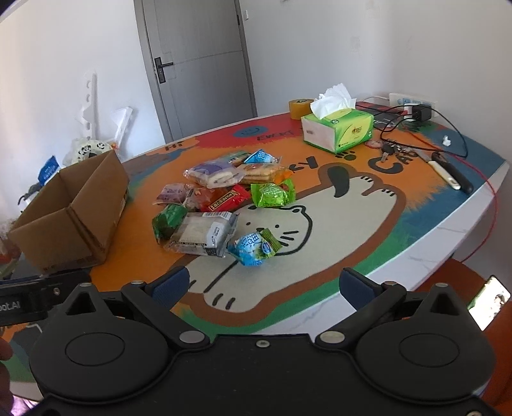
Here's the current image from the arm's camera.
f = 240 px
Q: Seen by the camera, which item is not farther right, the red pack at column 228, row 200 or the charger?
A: the red pack
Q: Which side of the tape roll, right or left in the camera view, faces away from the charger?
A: left
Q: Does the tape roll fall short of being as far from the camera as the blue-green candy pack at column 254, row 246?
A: no
